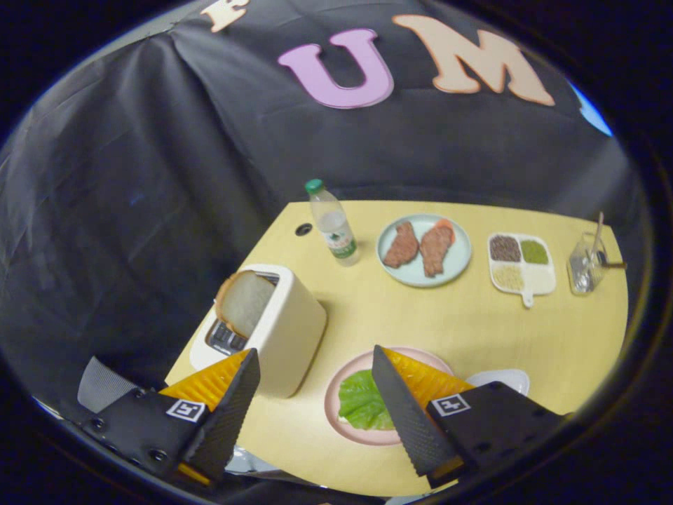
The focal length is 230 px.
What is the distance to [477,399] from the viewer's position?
6.0cm

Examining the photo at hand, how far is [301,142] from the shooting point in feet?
2.369

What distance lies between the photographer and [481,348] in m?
0.303

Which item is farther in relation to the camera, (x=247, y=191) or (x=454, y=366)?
(x=247, y=191)

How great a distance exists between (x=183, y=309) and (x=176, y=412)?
852 mm

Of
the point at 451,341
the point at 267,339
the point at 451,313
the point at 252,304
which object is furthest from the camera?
the point at 451,313

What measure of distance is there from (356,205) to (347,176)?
157mm

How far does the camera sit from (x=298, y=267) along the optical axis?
1.954ft

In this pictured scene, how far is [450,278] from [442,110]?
0.502 meters

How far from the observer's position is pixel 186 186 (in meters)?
0.667

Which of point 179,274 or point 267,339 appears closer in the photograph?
point 267,339

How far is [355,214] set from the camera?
27.50 inches

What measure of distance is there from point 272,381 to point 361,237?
44.8cm

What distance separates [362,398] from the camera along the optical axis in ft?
0.944

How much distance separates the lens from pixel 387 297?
0.449 m

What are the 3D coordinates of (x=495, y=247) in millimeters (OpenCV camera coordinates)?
(350, -16, 416)

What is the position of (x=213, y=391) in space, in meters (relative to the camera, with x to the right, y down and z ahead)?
(-0.055, 0.072, 0.074)
